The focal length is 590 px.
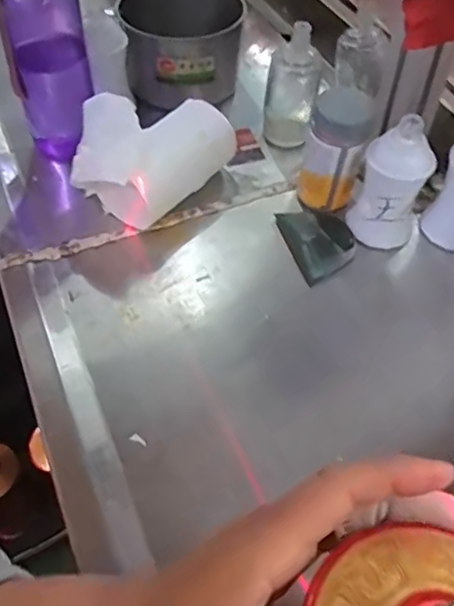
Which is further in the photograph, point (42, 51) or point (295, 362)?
point (42, 51)

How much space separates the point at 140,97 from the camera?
2.139 ft

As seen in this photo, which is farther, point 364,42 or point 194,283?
point 364,42

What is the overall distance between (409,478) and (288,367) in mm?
277

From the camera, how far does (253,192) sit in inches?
23.35

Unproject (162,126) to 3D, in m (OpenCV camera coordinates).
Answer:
(-0.062, -0.168, 0.551)

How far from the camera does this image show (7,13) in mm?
480

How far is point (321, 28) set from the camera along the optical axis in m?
0.83

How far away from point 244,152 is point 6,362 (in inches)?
28.88

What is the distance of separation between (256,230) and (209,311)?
0.331ft

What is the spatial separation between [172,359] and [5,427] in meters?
0.72

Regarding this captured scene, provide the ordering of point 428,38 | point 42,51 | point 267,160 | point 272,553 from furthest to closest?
point 267,160
point 42,51
point 428,38
point 272,553

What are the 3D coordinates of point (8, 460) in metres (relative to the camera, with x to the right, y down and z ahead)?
(-0.310, 0.221, 0.840)

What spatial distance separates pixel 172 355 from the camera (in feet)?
1.61

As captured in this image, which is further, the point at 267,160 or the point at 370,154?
the point at 267,160

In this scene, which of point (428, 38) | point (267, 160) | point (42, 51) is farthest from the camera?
point (267, 160)

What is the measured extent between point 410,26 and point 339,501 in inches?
15.54

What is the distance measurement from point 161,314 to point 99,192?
0.480 ft

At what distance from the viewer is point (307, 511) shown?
0.749 ft

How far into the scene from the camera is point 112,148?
1.715 feet

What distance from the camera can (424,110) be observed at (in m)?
0.54

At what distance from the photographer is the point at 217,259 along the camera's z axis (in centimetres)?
53.3

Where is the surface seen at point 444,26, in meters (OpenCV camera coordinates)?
(0.177, -0.225, 0.476)
